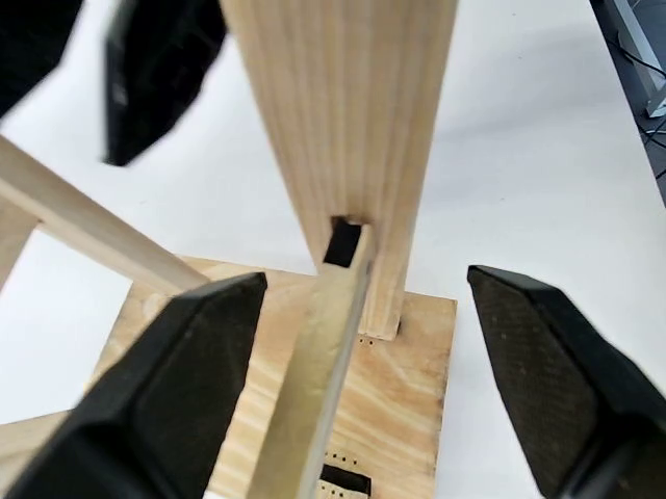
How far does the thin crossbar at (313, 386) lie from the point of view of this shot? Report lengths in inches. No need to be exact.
3 inches.

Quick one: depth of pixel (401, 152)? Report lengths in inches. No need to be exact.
3 inches.

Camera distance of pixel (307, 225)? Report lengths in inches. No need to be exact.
4 inches.

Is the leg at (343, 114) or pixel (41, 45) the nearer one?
The leg at (343, 114).

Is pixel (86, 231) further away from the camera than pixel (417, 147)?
Yes.

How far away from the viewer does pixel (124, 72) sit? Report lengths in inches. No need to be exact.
3 inches.

